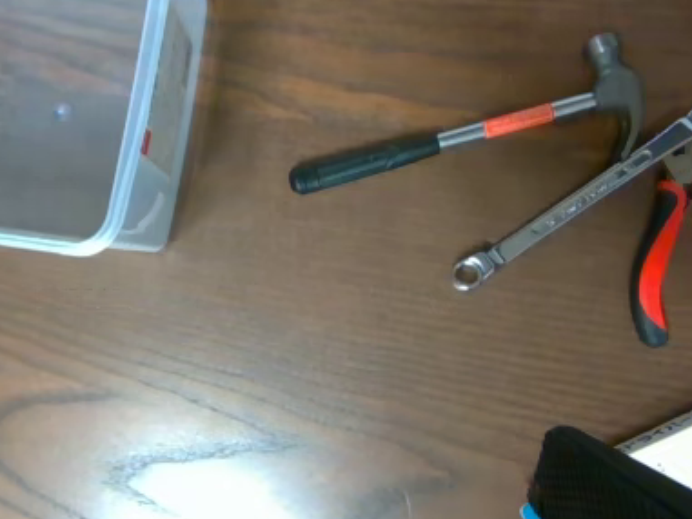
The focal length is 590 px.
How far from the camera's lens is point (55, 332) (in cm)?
33.6

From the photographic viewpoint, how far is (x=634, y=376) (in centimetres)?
32.0

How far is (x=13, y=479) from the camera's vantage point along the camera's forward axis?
328mm

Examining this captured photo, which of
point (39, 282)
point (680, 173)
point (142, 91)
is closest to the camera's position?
point (142, 91)

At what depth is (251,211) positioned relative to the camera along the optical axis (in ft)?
1.106

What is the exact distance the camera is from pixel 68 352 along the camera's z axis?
13.16 inches

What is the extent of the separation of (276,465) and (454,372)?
109mm

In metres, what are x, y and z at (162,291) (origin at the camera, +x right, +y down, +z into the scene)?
(-0.108, 0.019, 0.335)

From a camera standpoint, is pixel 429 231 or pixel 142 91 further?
pixel 429 231

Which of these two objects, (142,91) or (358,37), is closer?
(142,91)

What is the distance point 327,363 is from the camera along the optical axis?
327 mm

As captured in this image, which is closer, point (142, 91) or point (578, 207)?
point (142, 91)

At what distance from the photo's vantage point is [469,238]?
330 millimetres

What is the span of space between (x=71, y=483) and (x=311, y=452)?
145mm

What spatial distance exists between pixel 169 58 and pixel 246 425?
7.86 inches

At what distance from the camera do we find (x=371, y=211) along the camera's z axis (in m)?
0.334

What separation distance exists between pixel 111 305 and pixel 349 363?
14.4 cm

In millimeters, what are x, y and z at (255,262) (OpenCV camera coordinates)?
(-53, 2, 334)

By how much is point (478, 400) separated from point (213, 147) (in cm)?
20.3

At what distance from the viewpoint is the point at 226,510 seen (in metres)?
0.322

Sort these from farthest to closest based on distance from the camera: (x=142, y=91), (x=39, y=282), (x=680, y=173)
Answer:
(x=39, y=282)
(x=680, y=173)
(x=142, y=91)

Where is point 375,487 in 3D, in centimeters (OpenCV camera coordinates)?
(1.4, 12.2, 32.0)

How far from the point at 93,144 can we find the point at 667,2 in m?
0.327
